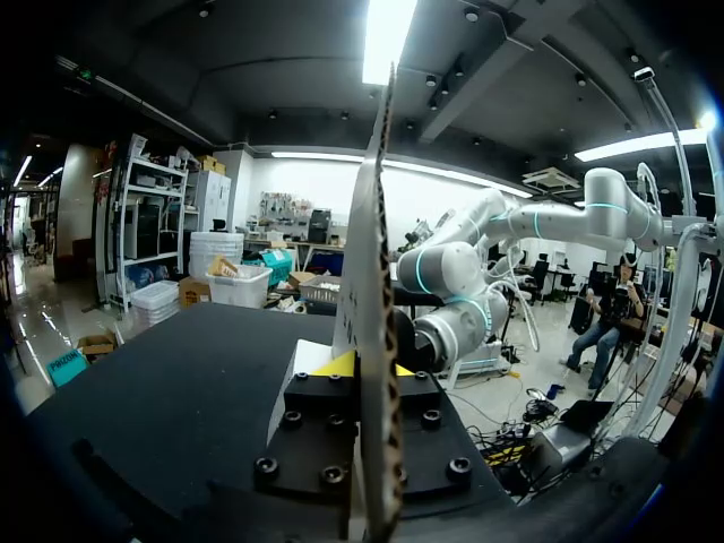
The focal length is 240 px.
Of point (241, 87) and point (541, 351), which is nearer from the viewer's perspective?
point (541, 351)

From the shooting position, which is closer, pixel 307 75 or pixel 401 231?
pixel 307 75

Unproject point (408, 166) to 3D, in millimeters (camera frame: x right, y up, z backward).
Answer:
(966, 2135, -4782)

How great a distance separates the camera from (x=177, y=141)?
9.958ft

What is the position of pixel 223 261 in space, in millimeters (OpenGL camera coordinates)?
(-748, 21, -1116)

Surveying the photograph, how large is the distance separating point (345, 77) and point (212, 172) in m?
2.67

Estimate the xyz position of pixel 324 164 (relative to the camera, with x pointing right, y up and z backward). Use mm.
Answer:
(-857, 2172, -4757)

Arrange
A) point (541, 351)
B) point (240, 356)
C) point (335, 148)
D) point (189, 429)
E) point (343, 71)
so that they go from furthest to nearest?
point (335, 148) > point (343, 71) > point (541, 351) > point (240, 356) > point (189, 429)

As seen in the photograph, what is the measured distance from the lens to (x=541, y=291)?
4401mm

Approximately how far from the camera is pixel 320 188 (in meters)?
4.80

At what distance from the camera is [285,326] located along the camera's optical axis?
1.971 feet

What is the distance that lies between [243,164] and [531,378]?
5727 millimetres

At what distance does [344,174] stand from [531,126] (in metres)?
3.90

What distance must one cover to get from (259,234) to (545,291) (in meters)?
6.59

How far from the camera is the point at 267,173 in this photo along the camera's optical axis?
15.375 ft

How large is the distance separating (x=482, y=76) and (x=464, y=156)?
2748mm

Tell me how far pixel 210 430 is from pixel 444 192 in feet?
17.89

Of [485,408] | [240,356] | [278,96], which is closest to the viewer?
[240,356]

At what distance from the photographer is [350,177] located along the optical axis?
4811 mm

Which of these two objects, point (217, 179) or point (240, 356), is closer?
point (240, 356)

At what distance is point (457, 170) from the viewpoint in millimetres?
4531

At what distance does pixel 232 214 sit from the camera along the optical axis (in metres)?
4.12

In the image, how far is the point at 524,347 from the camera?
86.37 inches
